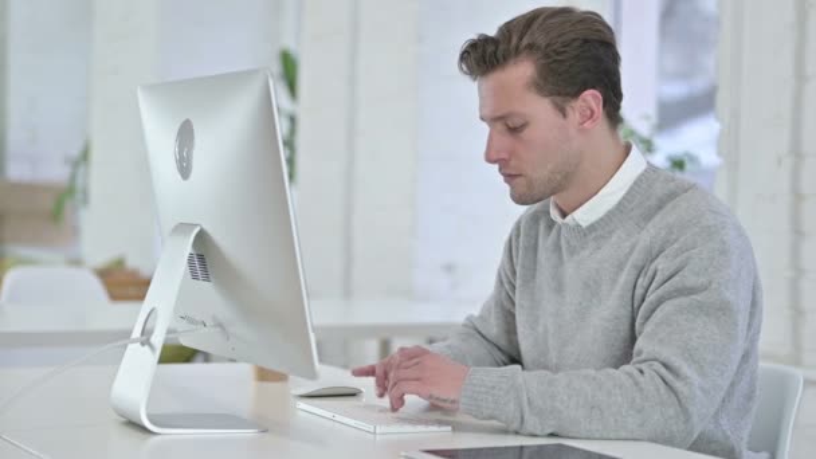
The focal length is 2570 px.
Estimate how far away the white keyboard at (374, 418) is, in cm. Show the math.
Edges: (301, 399), (436, 432)
Actual span ≈ 18.4 cm
Span in the image = √((436 - 301)² + (432 - 399)²) = 139 px
Distance = focal length × actual span / span in the image = 2570 × 18.4 / 139 = 340.2 cm
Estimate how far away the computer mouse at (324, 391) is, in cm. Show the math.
Edges: (294, 393), (362, 391)
Actual span ≈ 9.6 cm
Span in the image = √((362 - 294)² + (393 - 391)²) = 68 px
Distance = focal length × actual span / span in the image = 2570 × 9.6 / 68 = 362.8 cm
